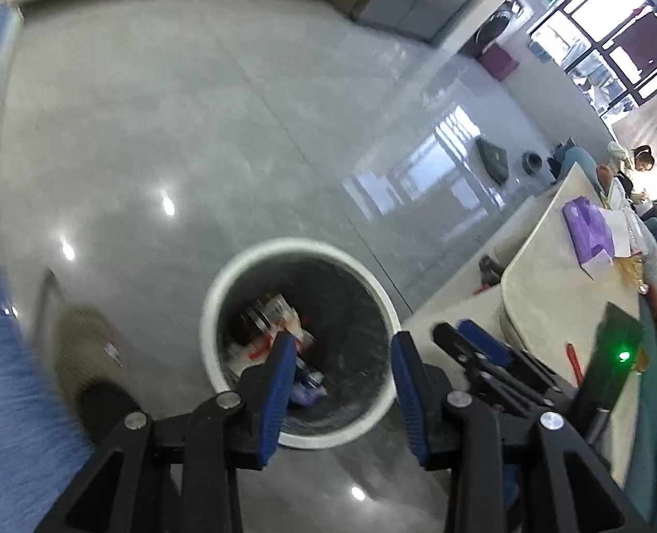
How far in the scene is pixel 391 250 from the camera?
2.713 ft

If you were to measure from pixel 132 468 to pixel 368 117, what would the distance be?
1186 mm

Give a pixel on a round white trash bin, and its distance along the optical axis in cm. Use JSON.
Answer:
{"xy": [224, 285], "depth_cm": 32.9}

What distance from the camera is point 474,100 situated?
1.794 metres

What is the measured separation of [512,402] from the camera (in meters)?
0.153

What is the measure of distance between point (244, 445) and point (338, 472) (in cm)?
59.2

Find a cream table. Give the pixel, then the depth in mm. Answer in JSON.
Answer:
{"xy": [555, 281], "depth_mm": 372}

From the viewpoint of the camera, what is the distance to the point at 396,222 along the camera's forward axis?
883mm

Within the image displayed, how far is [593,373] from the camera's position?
0.127 metres

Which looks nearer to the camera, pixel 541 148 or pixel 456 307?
pixel 456 307

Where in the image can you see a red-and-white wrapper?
[265,348]

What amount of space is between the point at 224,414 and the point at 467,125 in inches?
70.98

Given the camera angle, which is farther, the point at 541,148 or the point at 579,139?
the point at 579,139

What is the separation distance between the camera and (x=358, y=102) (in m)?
1.076

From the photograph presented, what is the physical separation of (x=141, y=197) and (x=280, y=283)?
39.3cm

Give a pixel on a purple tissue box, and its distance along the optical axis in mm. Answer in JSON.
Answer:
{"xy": [586, 229], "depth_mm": 459}

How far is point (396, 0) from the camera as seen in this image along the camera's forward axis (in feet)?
4.648

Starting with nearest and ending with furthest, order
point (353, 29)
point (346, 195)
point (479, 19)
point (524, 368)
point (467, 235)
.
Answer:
point (524, 368), point (346, 195), point (467, 235), point (353, 29), point (479, 19)

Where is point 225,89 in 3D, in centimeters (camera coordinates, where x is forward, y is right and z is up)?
(80.8, -31.3, 52.4)

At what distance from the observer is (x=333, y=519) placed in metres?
0.481

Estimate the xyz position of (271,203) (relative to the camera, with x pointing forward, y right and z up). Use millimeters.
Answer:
(720, -133, 146)
